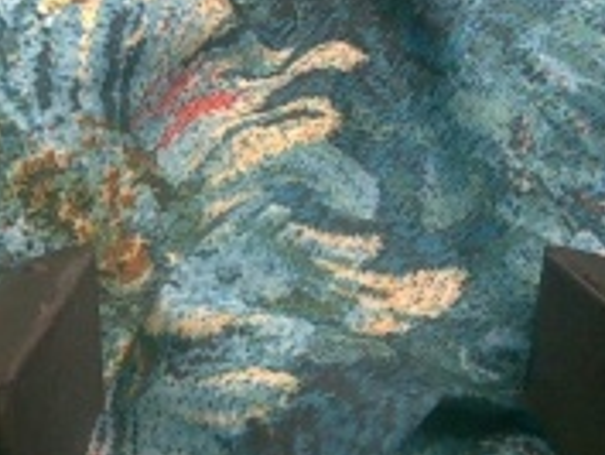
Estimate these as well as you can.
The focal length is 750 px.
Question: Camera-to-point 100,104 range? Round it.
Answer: 5 inches

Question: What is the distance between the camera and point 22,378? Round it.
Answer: 3 inches

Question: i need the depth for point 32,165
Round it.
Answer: 5 inches

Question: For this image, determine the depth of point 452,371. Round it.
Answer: 4 inches

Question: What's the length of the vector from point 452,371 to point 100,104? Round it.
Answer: 3 inches

